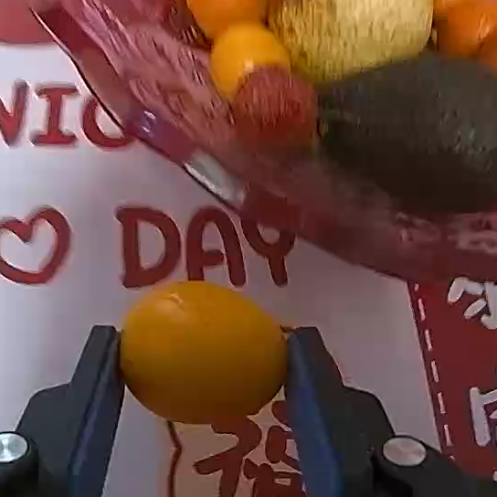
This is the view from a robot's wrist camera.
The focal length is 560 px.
Determine the physical width of the round yellow fruit seen at column 201, row 356. Answer in cm. Tell me briefly.
=> I'd say 3.4 cm.
Tell which is farther away: the round yellow fruit seen at column 201, row 356 or the dark avocado seen at column 435, row 130. Tell me briefly.
=> The dark avocado is deeper.
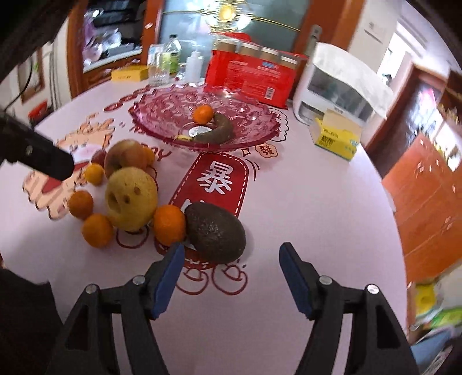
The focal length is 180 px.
Determine the physical width of the avocado seen at column 215, row 232. Answer in cm. Tell me briefly.
=> I'd say 5.9 cm.
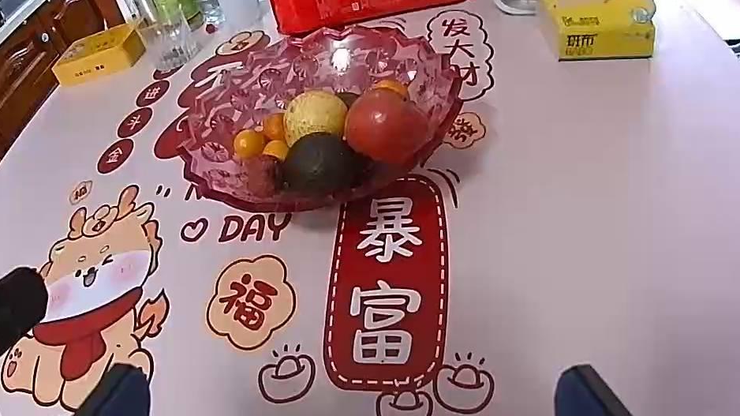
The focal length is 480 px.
Determine the physical width of the red fruit seen at column 387, row 126. Answer in cm. Tell me briefly.
=> I'd say 6.3 cm.
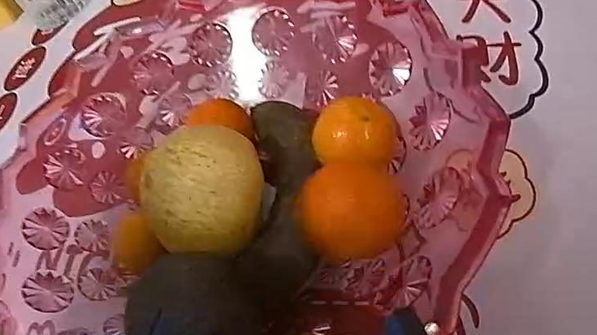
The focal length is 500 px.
Determine the physical width of the larger orange seen at column 349, row 204. Answer in cm. Tell me briefly.
=> I'd say 4.5 cm.
